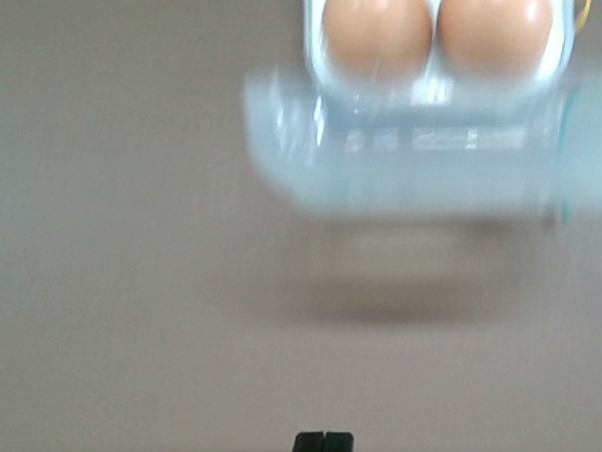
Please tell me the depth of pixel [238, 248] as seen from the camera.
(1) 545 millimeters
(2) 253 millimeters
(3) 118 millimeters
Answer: (2)
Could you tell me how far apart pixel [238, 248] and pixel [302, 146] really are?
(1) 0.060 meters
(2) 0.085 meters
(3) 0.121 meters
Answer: (2)
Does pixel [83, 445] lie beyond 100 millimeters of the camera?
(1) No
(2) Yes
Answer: (2)
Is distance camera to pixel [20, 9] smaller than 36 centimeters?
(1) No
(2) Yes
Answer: (2)
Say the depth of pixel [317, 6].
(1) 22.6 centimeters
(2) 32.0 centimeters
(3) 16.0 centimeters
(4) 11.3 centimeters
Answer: (1)
